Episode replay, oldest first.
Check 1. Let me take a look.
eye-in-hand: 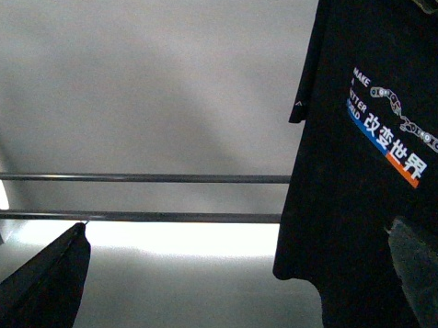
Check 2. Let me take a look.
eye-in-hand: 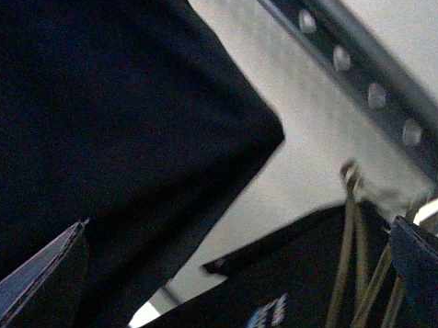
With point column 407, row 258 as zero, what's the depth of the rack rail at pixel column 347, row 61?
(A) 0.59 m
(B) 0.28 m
(B) 0.28 m

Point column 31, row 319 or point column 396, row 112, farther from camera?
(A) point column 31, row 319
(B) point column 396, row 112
(B) point column 396, row 112

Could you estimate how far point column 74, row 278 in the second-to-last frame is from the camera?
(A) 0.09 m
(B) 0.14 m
(A) 0.09 m

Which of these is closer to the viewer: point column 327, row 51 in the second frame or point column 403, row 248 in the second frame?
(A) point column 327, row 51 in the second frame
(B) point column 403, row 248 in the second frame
(B) point column 403, row 248 in the second frame

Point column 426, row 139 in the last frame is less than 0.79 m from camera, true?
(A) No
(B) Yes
(B) Yes

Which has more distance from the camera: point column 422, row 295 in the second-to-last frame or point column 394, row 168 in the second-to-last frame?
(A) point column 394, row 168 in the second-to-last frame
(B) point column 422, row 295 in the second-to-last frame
(A) point column 394, row 168 in the second-to-last frame

